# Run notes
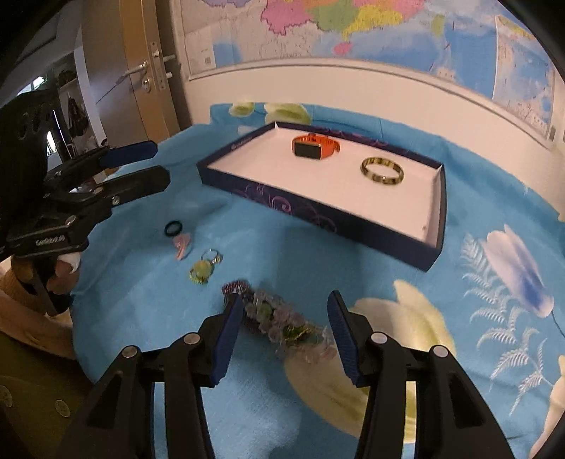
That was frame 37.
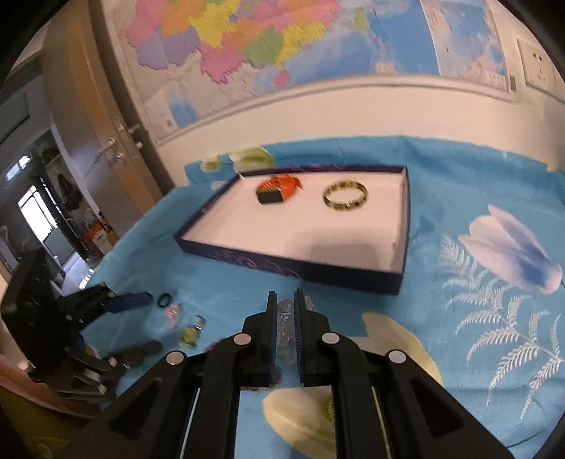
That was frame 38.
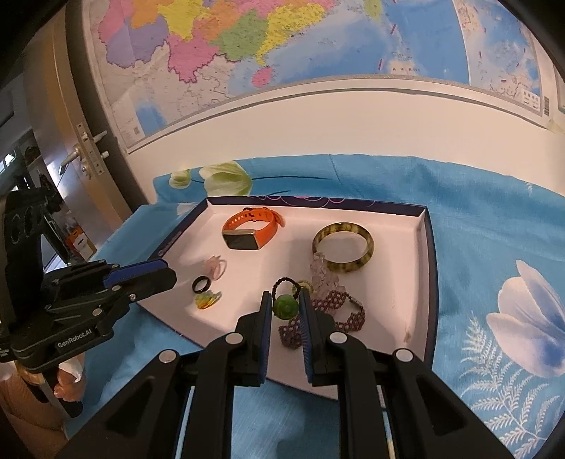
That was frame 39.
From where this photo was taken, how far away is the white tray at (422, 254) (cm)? Approx. 17.4 centimeters
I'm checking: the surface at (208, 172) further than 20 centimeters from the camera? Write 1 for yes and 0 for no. 1
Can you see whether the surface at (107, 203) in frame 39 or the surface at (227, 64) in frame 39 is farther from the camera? The surface at (107, 203) in frame 39
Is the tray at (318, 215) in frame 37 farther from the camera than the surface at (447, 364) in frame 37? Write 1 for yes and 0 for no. 1
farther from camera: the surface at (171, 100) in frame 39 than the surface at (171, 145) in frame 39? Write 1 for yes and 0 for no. 0
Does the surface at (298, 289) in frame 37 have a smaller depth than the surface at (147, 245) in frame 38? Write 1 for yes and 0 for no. 1
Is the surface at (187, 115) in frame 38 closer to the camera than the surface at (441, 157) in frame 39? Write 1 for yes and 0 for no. 0
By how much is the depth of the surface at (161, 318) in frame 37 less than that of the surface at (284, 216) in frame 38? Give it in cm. 13.7 centimeters
